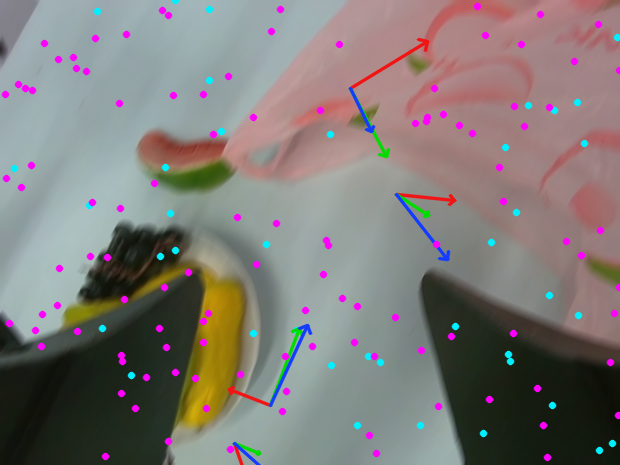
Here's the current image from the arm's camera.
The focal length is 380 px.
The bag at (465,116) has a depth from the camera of 23.5 cm.
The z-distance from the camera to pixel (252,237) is 40.5 cm.
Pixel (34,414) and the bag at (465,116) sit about 24.5 cm from each other.
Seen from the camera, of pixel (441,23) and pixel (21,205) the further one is pixel (21,205).
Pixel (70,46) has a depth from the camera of 59.4 cm.
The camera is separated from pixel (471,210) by 33.1 cm.
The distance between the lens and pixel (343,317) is 35.3 cm.
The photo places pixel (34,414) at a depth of 6.1 cm.
